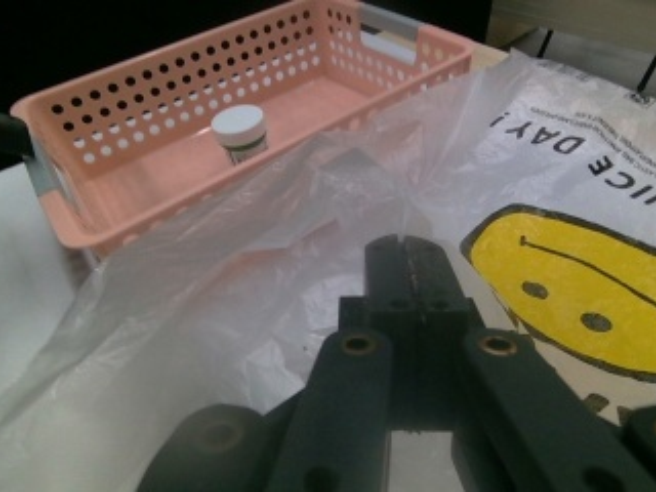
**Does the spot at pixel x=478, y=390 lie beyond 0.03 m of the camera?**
Yes

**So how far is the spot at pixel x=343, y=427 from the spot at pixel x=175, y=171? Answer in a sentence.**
Going straight from the spot at pixel x=343, y=427 to the spot at pixel x=175, y=171 covers 0.389 m.

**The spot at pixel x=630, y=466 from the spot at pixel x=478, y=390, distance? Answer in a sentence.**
The distance from the spot at pixel x=630, y=466 to the spot at pixel x=478, y=390 is 0.021 m.

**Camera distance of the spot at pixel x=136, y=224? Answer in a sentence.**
The spot at pixel x=136, y=224 has a depth from the camera of 0.231 m.

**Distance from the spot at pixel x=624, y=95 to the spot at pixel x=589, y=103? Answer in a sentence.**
The actual distance between the spot at pixel x=589, y=103 and the spot at pixel x=624, y=95 is close to 0.019 m.

